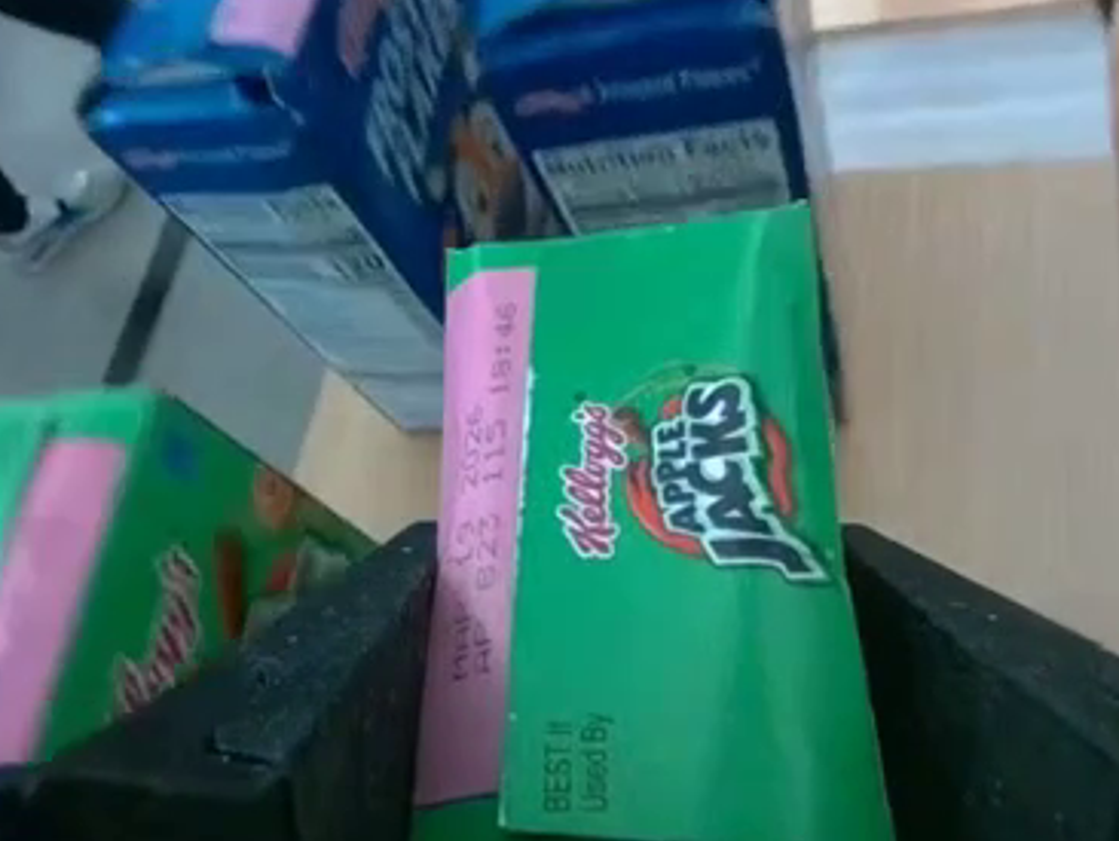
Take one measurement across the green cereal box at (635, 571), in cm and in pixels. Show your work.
Physical size ~ 3.5 cm
Endpoints: (440, 575), (841, 567)
Apparent size = sqrt((841 - 440)**2 + (575 - 567)**2) = 401 px
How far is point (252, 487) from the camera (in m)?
0.143
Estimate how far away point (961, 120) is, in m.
0.245
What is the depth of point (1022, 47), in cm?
24.9
